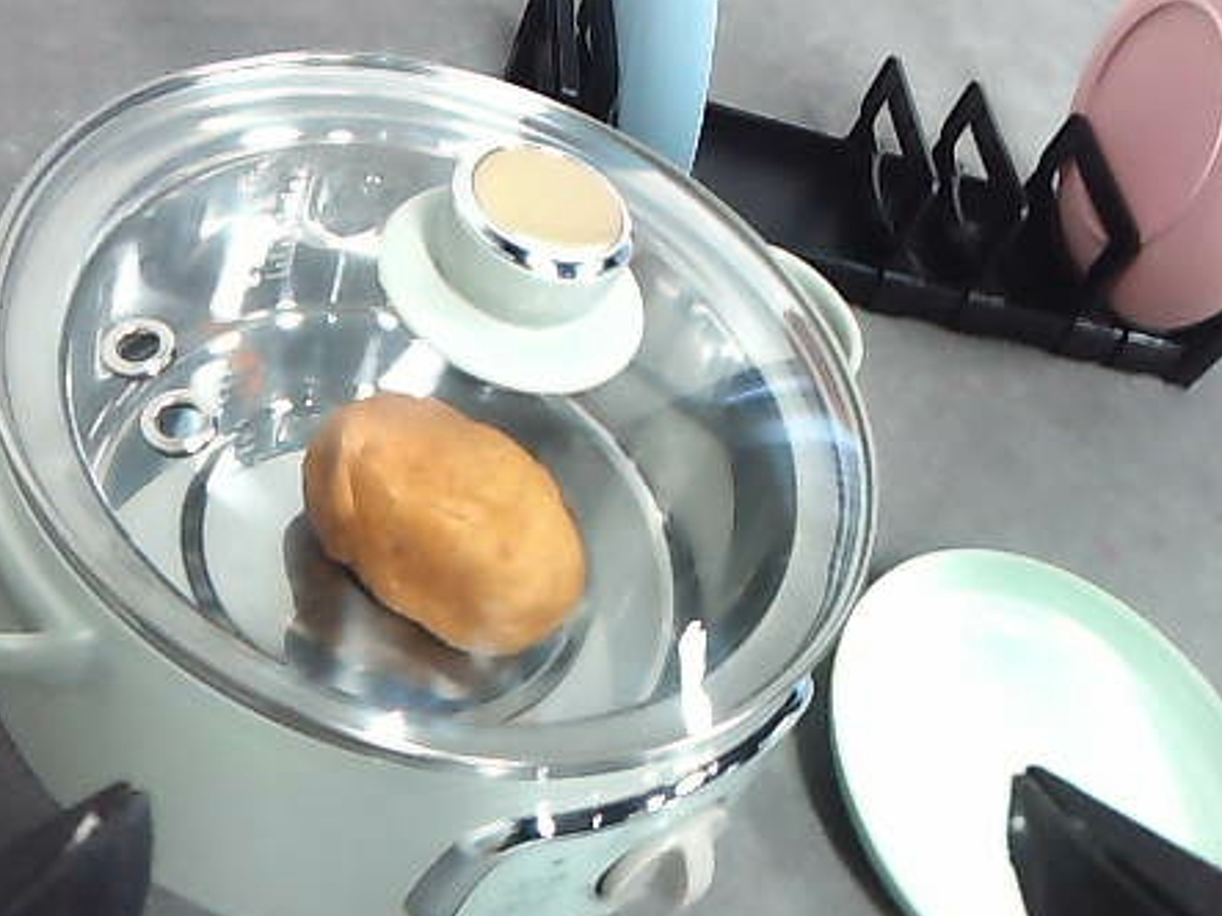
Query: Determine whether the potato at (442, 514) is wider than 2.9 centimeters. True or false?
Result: True
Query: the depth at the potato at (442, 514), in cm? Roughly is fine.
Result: 36 centimeters
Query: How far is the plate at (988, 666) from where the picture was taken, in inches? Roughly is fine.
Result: 21 inches
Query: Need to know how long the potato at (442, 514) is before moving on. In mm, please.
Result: 91 millimeters
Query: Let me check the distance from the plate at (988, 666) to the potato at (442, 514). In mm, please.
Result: 289 millimeters
